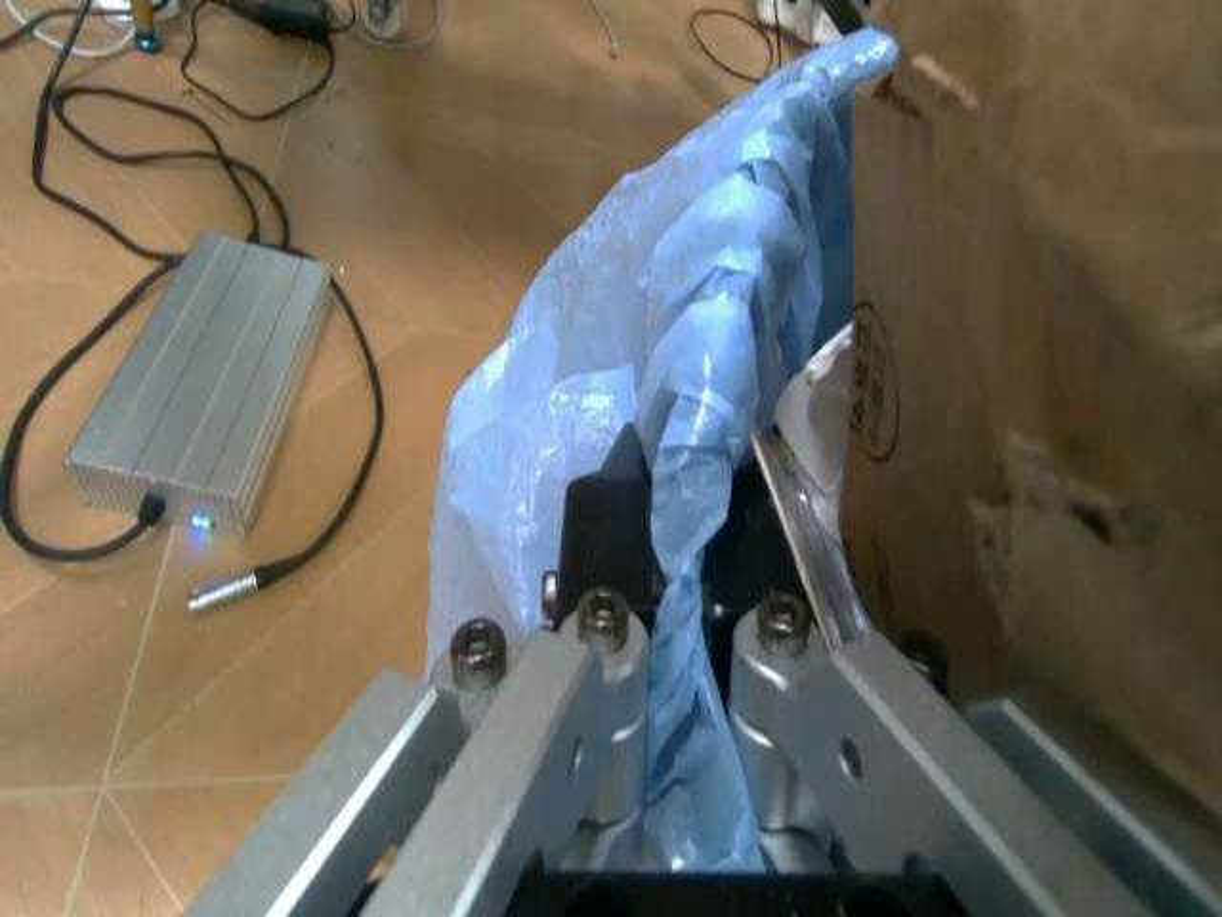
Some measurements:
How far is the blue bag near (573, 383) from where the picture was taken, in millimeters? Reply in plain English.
Measured from the camera, the blue bag near (573, 383) is 147 mm away.
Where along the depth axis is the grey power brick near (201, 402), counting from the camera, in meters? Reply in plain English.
The camera sees the grey power brick near (201, 402) at a depth of 0.563 m.
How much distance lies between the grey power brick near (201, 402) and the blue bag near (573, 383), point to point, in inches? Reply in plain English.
The direct distance between the grey power brick near (201, 402) and the blue bag near (573, 383) works out to 21.7 in.
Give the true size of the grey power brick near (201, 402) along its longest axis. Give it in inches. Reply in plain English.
From one end to the other, the grey power brick near (201, 402) is roughly 9.6 in.
